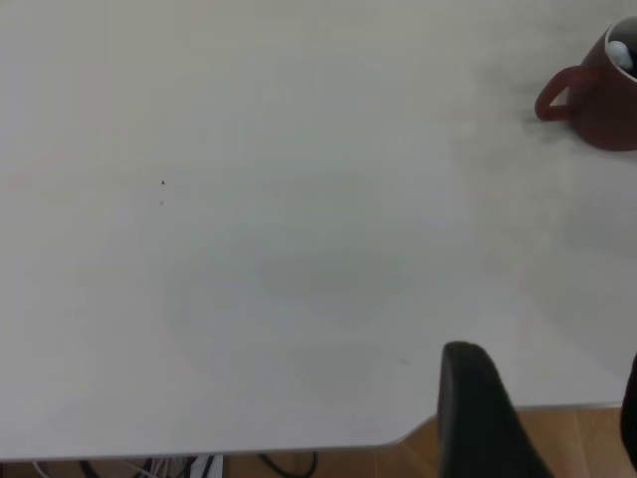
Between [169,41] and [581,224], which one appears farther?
[169,41]

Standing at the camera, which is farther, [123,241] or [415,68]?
[415,68]

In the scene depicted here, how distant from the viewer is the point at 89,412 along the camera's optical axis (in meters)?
0.458

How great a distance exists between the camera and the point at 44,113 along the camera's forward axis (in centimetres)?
57.5

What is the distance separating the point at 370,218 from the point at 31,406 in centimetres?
30.3

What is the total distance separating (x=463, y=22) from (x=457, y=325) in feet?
1.040

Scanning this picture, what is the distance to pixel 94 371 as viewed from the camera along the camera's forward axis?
0.471 meters

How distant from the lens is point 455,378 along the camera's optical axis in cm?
10.6

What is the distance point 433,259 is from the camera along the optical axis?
505mm

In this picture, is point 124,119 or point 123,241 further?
point 124,119

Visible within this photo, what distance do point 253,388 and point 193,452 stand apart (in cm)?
6.1

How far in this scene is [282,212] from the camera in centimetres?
52.6

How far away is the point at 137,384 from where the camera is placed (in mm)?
466

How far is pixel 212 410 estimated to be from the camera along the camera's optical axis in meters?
0.457

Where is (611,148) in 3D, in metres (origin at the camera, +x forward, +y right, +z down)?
(0.542, 0.252, -0.086)

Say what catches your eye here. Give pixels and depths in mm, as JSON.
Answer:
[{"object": "cup", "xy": [597, 95], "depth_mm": 501}, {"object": "counter", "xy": [250, 250], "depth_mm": 512}]

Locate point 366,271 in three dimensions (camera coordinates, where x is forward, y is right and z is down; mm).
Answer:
(502, 34, 21)

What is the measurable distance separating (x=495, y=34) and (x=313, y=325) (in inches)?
13.68
